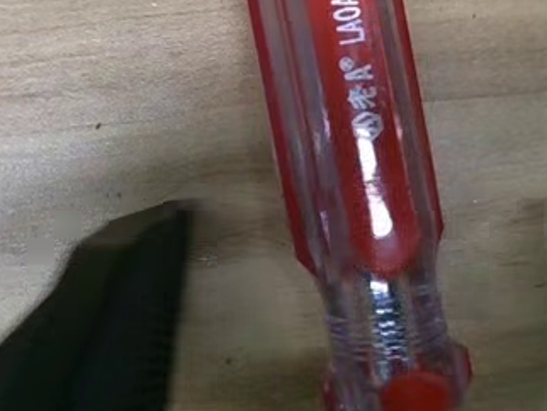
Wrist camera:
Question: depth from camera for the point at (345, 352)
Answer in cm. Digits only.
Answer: 9.6

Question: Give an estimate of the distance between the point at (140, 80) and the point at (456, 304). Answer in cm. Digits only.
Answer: 6.3

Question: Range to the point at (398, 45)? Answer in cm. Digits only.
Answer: 9.2

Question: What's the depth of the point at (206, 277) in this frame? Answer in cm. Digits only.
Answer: 10.8

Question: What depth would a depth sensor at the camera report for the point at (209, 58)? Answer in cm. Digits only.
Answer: 10.7

